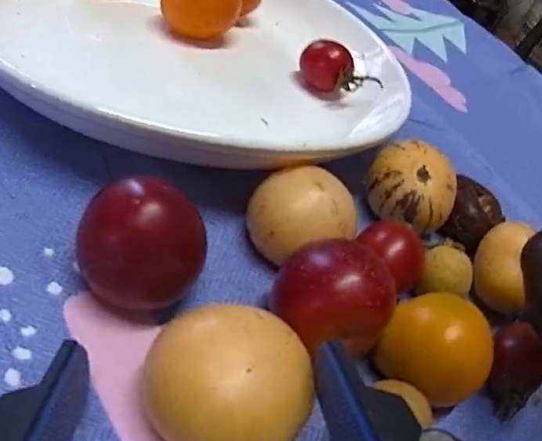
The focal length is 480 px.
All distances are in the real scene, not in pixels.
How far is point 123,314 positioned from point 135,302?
0.013 metres

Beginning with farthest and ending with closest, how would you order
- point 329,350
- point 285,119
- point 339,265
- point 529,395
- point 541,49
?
point 541,49 > point 285,119 > point 529,395 > point 339,265 > point 329,350

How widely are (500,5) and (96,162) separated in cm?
156.7

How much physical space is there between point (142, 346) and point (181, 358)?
0.032 m

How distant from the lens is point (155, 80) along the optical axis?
223 millimetres

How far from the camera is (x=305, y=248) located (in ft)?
0.477

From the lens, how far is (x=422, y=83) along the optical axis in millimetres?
355

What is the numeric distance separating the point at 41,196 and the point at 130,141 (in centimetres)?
3.8

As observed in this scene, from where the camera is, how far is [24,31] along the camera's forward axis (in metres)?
0.216

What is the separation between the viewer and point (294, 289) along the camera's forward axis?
5.41 inches

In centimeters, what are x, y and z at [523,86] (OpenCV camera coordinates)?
(26.0, -13.3, 42.8)

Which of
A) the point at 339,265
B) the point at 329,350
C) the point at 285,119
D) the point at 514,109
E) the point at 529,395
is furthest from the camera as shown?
the point at 514,109

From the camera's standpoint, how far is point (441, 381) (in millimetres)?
142

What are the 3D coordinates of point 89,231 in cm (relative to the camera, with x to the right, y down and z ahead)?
(-5.0, 0.3, 12.7)

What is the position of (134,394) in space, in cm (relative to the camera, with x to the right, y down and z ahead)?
(-3.7, 4.9, 12.6)

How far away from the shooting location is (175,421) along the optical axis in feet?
0.350

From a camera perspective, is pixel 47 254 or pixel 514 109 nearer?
pixel 47 254

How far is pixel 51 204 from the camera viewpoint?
0.158 metres

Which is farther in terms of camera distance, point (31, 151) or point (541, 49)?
point (541, 49)

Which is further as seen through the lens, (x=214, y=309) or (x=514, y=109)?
(x=514, y=109)

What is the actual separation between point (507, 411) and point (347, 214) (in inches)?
3.89

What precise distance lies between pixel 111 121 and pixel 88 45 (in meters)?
0.111

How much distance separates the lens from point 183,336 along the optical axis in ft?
0.380
